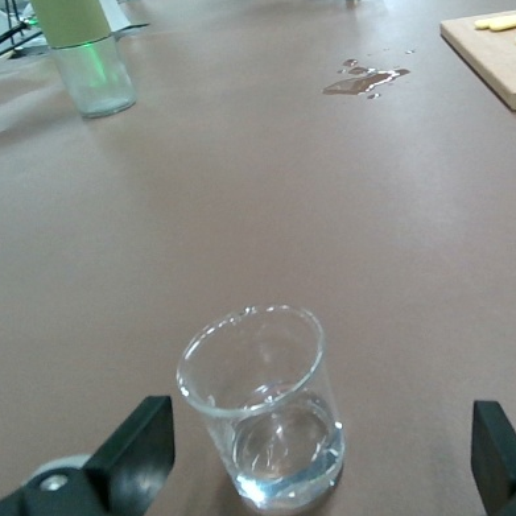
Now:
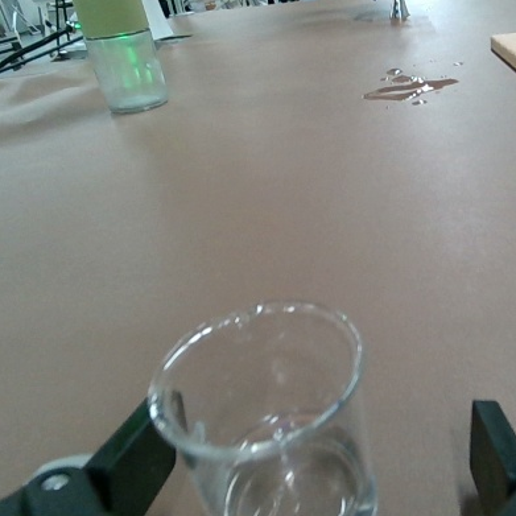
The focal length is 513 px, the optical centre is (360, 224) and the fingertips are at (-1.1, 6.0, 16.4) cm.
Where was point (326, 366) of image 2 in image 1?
[299, 347]
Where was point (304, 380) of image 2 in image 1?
[284, 359]
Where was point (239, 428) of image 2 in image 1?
[239, 397]
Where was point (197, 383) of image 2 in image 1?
[207, 368]
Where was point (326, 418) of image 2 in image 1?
[301, 384]
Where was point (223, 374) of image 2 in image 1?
[225, 359]
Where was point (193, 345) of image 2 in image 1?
[202, 341]
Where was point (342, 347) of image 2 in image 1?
[309, 333]
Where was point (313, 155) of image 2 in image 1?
[279, 155]
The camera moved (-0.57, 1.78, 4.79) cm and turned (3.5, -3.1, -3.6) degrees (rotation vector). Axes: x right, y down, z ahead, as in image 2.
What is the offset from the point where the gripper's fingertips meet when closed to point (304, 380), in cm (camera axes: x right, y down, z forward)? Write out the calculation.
Match in image 1: (284, 359)
Lens distortion: small
With the camera's turn undone = (284, 359) rotated by (-3.5, 3.1, 3.6) degrees = (302, 388)
Shift in y = 388 - 380 = 8 px, too small to triangulate
Estimated depth ≈ 17.3 cm
Right of the camera = (x - centre x) * depth / focal length = (304 - 360) * 17.3 / 513 = -1.9 cm
Down from the camera = (y - centre y) * depth / focal length = (380 - 224) * 17.3 / 513 = 5.3 cm
From the fingertips = (right, down, depth) - fingertips = (-1.9, 5.3, 17.3) - (-1.1, 6.0, 16.4) = (-0.8, -0.7, 0.9) cm
Is that point where the fingertips would close? maybe
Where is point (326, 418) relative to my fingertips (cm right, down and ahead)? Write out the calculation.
Match in image 1: (301, 384)
Lens distortion: small
With the camera's turn undone = (301, 384) rotated by (-3.5, 3.1, 3.6) degrees = (317, 415)
Shift in x = 317 - 326 = -9 px, too small to triangulate
Estimated depth ≈ 15.0 cm
Right of the camera = (x - centre x) * depth / focal length = (326 - 360) * 15.0 / 513 = -1.0 cm
Down from the camera = (y - centre y) * depth / focal length = (418 - 224) * 15.0 / 513 = 5.7 cm
From the fingertips = (right, down, depth) - fingertips = (-1.0, 5.7, 15.0) - (-1.1, 6.0, 16.4) = (0.1, -0.3, -1.4) cm
Is that point where the fingertips would close? yes
